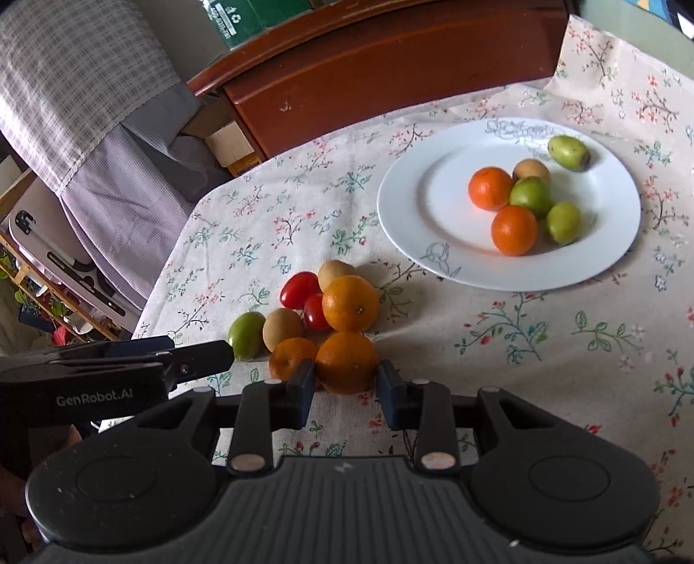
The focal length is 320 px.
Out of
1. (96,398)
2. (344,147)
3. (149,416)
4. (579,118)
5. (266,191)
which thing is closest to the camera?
(149,416)

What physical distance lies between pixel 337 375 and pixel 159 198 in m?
0.543

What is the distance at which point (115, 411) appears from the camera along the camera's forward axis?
0.100m

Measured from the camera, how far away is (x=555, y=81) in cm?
25.7

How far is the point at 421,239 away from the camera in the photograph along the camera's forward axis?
0.205 meters

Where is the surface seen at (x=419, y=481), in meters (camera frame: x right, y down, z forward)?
(0.014, 0.035, 0.052)

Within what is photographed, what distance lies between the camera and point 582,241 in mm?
155

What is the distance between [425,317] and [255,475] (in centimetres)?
14.5

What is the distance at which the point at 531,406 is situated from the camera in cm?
7.4

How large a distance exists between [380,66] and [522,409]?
1.186 feet

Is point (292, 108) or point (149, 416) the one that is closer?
point (149, 416)

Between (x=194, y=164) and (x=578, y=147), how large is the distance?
582 millimetres

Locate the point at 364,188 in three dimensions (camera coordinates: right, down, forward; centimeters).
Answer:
(2.0, -9.7, 29.1)

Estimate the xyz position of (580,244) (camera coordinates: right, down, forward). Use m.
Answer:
(0.143, -0.029, 0.155)

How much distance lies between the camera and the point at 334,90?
0.326m

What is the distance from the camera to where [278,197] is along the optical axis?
0.351 metres

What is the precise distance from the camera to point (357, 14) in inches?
9.32

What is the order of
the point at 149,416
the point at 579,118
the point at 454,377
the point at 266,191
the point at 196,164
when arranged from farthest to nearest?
the point at 196,164 → the point at 266,191 → the point at 579,118 → the point at 454,377 → the point at 149,416

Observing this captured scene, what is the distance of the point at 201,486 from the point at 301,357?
126 mm

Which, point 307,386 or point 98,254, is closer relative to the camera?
point 307,386

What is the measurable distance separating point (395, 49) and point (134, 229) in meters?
0.558

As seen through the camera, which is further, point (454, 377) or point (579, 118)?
point (579, 118)

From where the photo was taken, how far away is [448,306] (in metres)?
0.180
